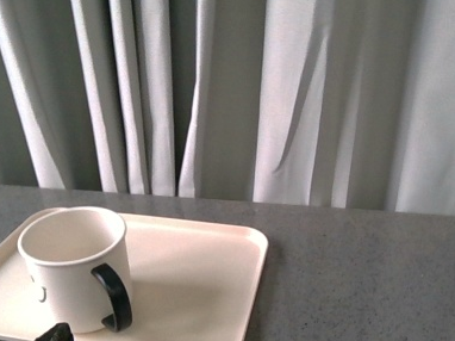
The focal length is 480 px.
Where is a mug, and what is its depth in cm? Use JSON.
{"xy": [73, 250], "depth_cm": 45.7}
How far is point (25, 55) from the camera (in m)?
0.581
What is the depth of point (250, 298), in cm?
47.3
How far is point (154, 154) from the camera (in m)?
0.639
